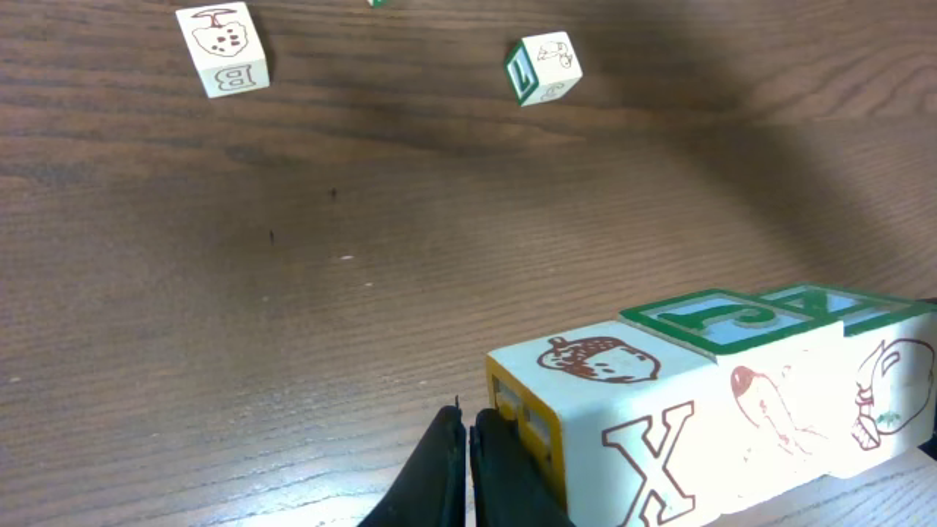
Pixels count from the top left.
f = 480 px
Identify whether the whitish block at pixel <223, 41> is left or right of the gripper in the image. Left.
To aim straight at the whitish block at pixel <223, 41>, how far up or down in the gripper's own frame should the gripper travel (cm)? Up: 6.9 centimeters.
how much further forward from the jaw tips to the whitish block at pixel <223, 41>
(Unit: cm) Roughly 16.6 centimeters.
